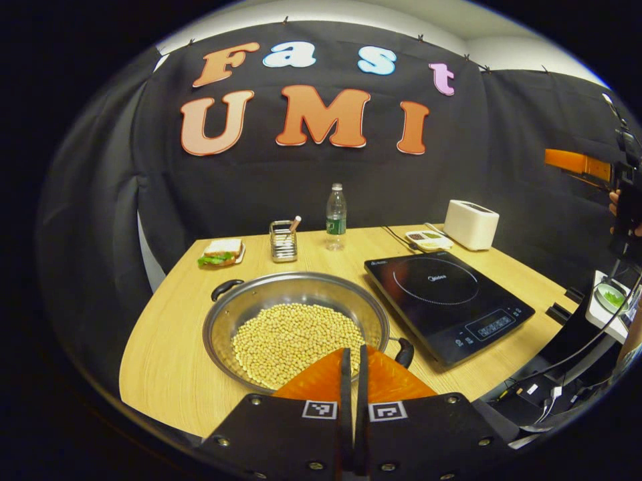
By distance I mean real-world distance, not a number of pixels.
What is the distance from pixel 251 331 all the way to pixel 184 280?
0.31m

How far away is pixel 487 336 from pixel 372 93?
3.347 feet

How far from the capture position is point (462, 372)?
22.0cm

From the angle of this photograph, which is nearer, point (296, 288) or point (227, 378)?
point (227, 378)

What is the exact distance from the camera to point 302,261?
2.055ft

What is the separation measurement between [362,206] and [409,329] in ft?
2.31

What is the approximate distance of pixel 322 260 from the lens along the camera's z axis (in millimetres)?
628

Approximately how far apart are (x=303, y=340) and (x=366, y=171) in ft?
2.63

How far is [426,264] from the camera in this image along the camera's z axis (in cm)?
47.5

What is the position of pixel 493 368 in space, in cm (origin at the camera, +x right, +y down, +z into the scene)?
(27.6, 24.8, 20.5)

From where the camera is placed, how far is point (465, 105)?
0.71m

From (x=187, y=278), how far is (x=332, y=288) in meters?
0.42

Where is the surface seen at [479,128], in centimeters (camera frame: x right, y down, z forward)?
(83.2, -71.8, 77.2)

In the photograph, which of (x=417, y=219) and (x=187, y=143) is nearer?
(x=187, y=143)

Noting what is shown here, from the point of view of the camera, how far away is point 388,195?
3.074 feet

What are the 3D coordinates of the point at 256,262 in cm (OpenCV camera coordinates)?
(-19.5, 7.5, 61.9)

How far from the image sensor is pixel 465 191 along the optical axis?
968 mm

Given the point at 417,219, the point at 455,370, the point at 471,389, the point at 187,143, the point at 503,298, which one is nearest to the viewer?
the point at 471,389

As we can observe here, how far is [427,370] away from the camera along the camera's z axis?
0.24 m

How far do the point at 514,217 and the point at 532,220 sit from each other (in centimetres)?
16.7

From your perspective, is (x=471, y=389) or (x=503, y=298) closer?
(x=471, y=389)

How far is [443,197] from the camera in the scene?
0.98m

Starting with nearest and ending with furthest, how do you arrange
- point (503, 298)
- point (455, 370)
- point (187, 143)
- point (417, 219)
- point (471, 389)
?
point (471, 389)
point (455, 370)
point (503, 298)
point (187, 143)
point (417, 219)
